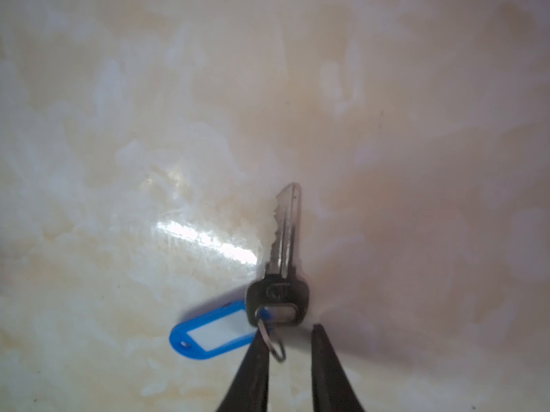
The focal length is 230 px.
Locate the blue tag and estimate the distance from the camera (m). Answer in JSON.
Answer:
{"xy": [211, 333], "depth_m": 0.105}

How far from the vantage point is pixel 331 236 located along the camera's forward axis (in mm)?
84

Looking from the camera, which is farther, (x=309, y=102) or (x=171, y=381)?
(x=171, y=381)

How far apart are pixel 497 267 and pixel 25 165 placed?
0.184 metres

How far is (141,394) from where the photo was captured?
0.127 meters

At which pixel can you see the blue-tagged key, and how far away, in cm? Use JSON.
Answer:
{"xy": [286, 250], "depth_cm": 8.8}

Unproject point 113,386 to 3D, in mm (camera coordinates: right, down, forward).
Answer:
(-86, 91, 129)

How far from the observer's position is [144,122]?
0.086 metres

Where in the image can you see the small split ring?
(274, 344)

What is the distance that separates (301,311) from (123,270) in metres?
0.080

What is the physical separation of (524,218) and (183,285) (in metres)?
0.128

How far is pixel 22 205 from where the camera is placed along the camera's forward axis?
4.20 inches

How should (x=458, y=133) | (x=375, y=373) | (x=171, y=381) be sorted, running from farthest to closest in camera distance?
(x=171, y=381)
(x=375, y=373)
(x=458, y=133)

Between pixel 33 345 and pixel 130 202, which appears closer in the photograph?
pixel 130 202

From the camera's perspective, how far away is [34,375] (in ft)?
0.454

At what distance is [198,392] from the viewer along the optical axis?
0.119 metres

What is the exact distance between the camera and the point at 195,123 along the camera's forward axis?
0.083 metres

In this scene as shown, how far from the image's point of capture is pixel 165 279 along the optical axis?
0.103m

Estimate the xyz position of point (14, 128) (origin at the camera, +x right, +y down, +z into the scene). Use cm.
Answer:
(-10.1, -2.8, 9.7)

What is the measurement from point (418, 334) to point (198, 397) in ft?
0.360
